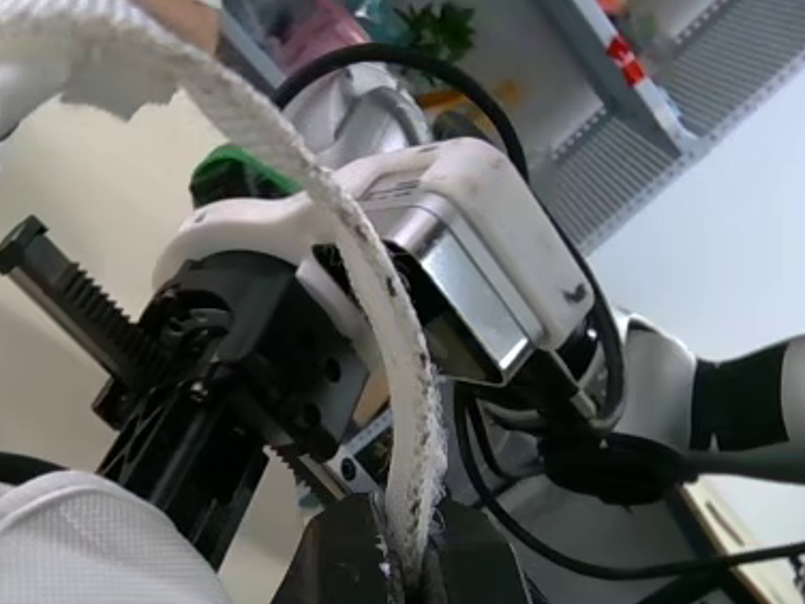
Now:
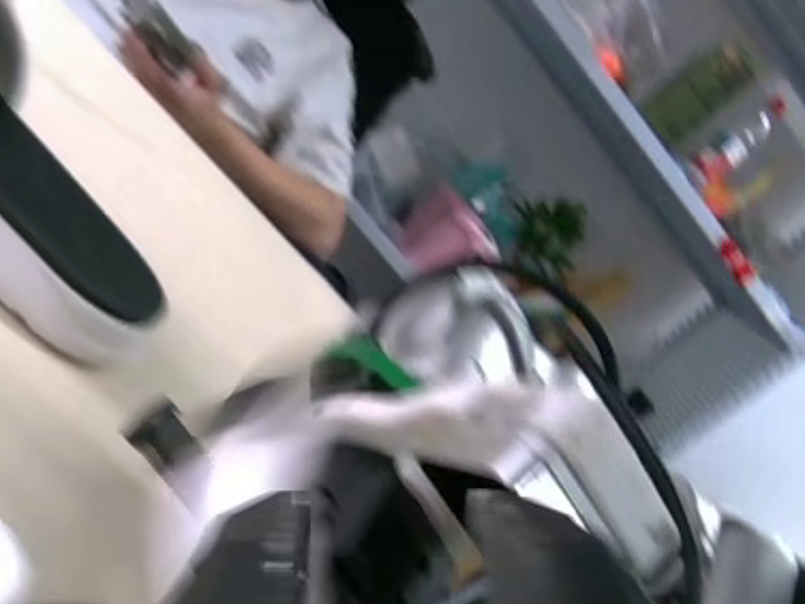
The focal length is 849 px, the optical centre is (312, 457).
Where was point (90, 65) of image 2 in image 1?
out of view
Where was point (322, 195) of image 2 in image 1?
[189, 6]
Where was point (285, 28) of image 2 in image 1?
out of view
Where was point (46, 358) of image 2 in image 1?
out of view
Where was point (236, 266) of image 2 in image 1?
hidden
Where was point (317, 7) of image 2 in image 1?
out of view
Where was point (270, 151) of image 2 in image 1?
out of view
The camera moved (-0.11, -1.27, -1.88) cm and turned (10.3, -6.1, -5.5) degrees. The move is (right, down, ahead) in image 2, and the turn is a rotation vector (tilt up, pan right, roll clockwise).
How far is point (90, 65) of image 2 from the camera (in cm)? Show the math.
In image 1: out of view, so can't triangulate
Estimated depth ≈ 60.8 cm
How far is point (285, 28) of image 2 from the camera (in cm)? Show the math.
In image 1: out of view, so can't triangulate
Estimated depth ≈ 111.0 cm
